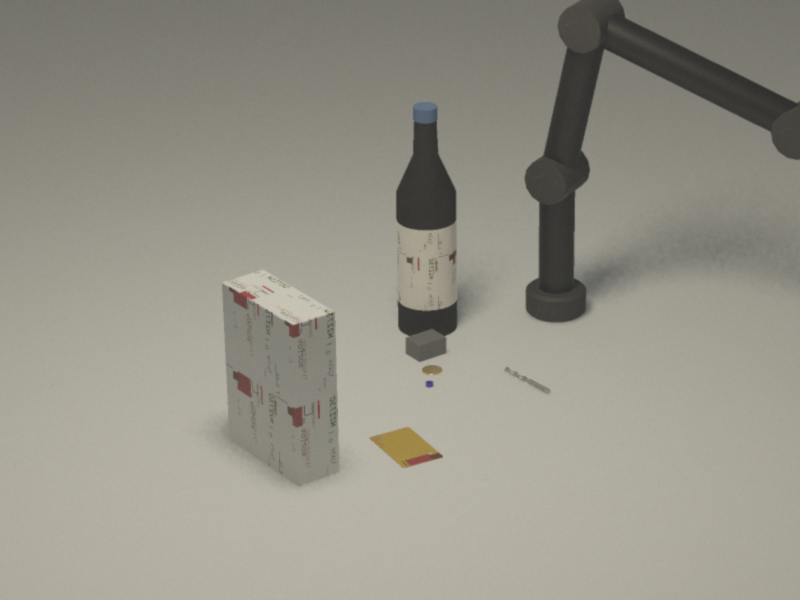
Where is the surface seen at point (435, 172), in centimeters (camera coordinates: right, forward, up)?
(4.4, 328.0, 15.8)

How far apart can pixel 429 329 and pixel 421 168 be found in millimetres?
214

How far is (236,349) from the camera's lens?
3049 millimetres

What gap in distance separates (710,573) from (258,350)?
1.883 ft

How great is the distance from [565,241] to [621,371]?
0.652 ft

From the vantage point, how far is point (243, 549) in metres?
2.893

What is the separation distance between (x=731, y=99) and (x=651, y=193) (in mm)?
590

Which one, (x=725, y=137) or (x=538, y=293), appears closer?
(x=538, y=293)

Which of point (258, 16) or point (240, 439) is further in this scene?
point (258, 16)

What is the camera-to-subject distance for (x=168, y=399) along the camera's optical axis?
3.218 m

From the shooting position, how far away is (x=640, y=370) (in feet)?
10.725

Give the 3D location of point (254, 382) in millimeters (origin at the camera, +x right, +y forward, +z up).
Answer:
(-167, 3035, -95)

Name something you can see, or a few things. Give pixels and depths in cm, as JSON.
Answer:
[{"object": "card", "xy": [406, 447], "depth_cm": 309.6}]

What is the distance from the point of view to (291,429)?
9.824ft

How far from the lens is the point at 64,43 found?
14.372ft

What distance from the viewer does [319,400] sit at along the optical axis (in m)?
2.991

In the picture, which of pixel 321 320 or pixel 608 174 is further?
pixel 608 174

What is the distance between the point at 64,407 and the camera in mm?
3203
